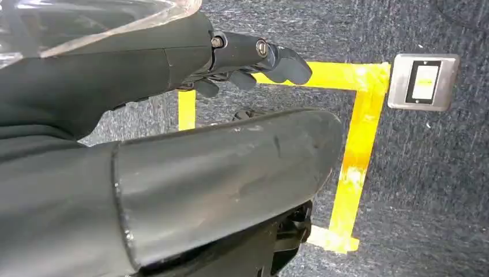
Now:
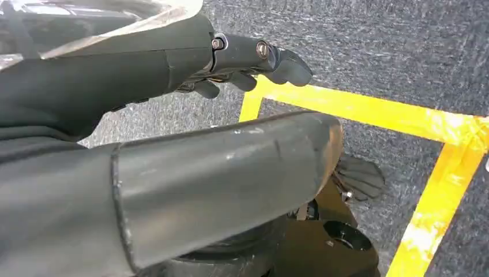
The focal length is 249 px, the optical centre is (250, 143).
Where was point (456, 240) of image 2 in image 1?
[377, 167]
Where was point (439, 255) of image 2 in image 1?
[367, 182]
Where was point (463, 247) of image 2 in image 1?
[382, 171]
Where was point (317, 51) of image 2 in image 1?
[238, 24]
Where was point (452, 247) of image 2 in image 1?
[375, 173]
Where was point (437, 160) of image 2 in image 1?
[353, 105]
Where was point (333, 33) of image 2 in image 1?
[249, 6]
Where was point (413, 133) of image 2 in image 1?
[331, 87]
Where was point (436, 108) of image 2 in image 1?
[346, 61]
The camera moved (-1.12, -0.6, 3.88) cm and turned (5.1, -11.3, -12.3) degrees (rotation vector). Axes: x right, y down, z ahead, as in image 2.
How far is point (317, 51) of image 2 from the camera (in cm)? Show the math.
Same point in image 1: (238, 24)
Lens distortion: small
Without the rotation = (238, 24) rotated by (-5.1, 11.3, 12.3) degrees = (310, 53)
Shift in x = 310 - 317 = -7 px, too small to triangulate
Depth ≈ 64.6 cm
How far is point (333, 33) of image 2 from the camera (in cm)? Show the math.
Same point in image 1: (249, 6)
Lens distortion: small
Without the rotation = (249, 6) rotated by (-5.1, 11.3, 12.3) degrees = (324, 38)
Shift in x = 324 - 333 = -9 px, too small to triangulate
Depth ≈ 62.3 cm
